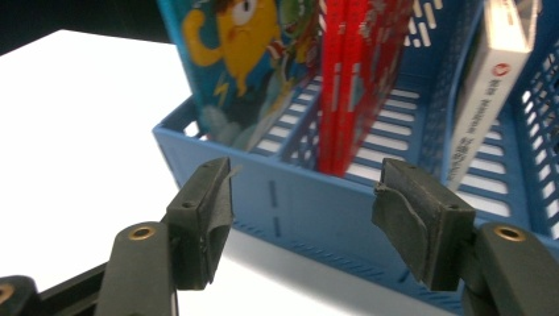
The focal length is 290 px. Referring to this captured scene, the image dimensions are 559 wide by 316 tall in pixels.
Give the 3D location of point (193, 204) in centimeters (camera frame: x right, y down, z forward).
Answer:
(-2.1, 1.2, 7.0)

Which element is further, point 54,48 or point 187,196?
point 54,48

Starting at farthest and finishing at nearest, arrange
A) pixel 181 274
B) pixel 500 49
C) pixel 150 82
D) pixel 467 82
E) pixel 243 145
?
pixel 150 82, pixel 243 145, pixel 467 82, pixel 500 49, pixel 181 274

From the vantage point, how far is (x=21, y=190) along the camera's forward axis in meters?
0.273

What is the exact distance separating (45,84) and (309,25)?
1.273ft

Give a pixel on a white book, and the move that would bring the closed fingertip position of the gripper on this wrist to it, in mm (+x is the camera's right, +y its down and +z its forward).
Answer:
(492, 84), offset (100, -44, 33)

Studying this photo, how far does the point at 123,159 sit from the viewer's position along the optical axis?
293 millimetres

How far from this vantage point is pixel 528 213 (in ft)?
0.711

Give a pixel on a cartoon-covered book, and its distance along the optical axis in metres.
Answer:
(251,59), 0.239 metres

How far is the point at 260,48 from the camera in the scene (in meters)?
0.246

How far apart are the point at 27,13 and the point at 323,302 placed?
1464mm

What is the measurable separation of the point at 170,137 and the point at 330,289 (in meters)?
0.143

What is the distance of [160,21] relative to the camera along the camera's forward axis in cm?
140.2

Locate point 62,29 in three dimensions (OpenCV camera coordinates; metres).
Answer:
(-0.910, -0.541, 1.196)

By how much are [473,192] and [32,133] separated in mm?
465

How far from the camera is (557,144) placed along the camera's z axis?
8.50 inches

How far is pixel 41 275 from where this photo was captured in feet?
0.690

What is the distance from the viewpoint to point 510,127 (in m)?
0.286

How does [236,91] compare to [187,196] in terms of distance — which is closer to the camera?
[187,196]
